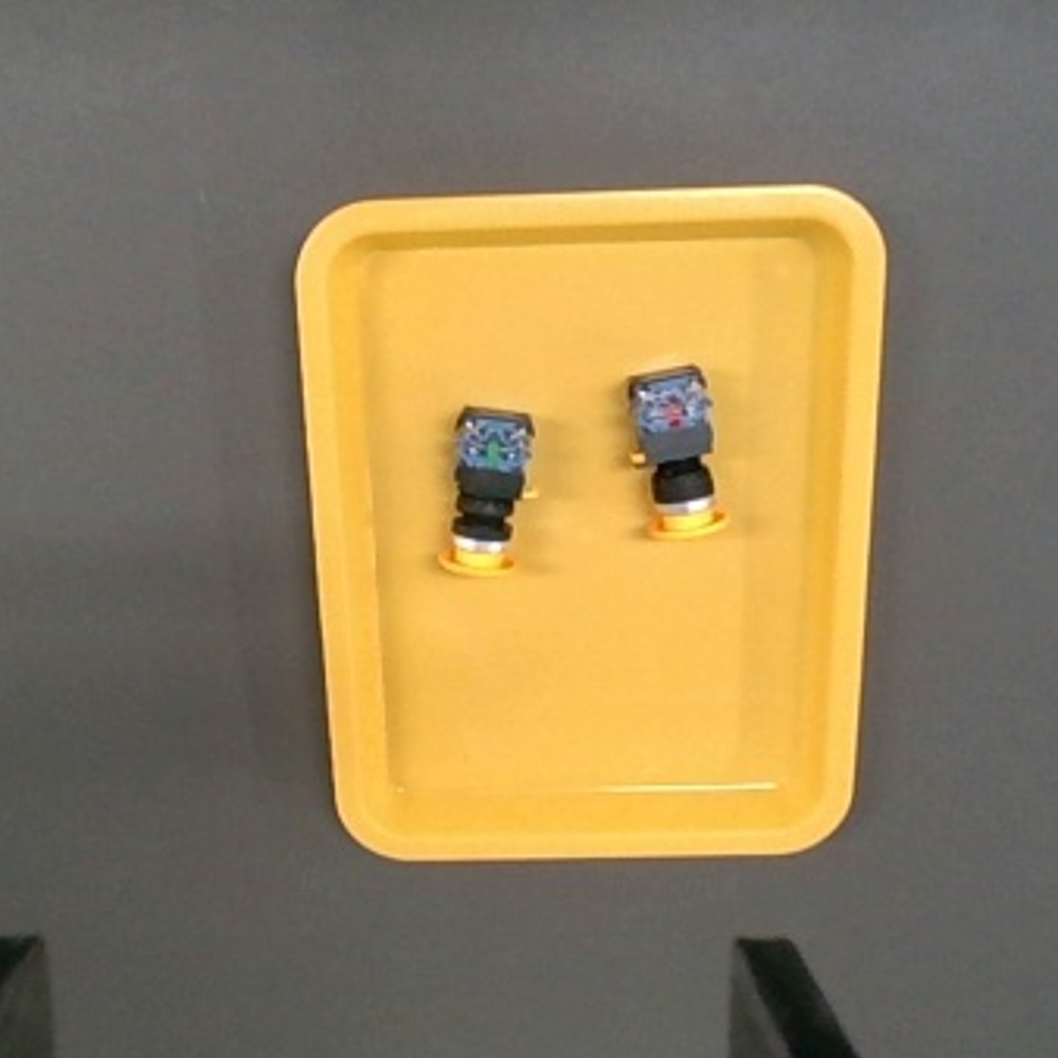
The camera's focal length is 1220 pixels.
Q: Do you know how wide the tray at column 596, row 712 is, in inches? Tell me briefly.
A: Edge to edge, the tray at column 596, row 712 spans 10.5 inches.
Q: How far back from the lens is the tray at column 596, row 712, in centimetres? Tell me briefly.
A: The camera is separated from the tray at column 596, row 712 by 63.8 centimetres.
